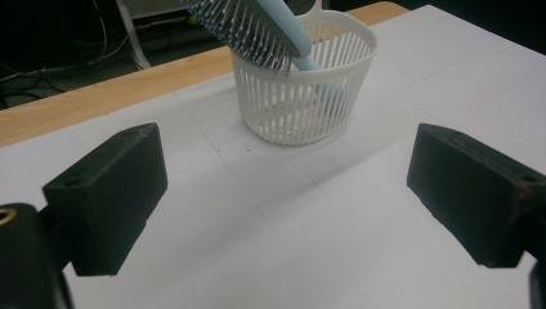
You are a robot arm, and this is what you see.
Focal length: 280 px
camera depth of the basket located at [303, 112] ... 25.1 cm
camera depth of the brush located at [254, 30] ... 17.9 cm
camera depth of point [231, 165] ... 27.3 cm
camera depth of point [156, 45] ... 166.4 cm
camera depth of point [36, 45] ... 130.1 cm
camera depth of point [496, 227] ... 6.5 cm
